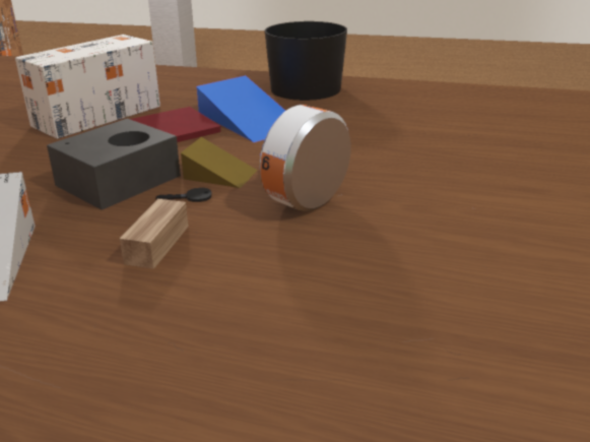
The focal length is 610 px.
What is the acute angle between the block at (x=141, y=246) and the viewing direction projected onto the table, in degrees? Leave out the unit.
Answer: 15
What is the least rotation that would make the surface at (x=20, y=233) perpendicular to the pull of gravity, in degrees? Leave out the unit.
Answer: 90
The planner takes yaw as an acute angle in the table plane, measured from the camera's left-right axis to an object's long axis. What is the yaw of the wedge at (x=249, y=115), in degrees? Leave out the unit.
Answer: 53
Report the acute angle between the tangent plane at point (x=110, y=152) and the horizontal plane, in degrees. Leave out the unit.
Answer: 0
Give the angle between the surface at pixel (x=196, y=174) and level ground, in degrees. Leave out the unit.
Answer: 90
